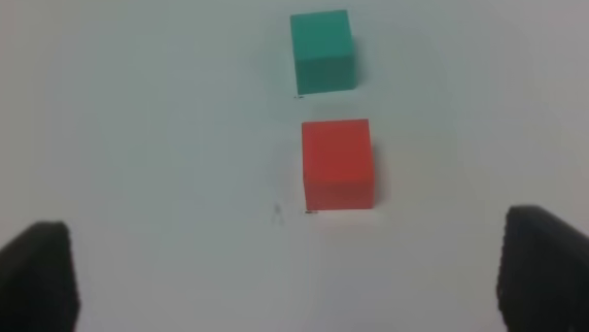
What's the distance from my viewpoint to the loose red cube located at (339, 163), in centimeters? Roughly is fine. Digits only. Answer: 34
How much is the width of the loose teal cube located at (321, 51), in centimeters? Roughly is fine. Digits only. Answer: 4
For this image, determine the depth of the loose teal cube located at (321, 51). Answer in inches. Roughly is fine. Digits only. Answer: 16
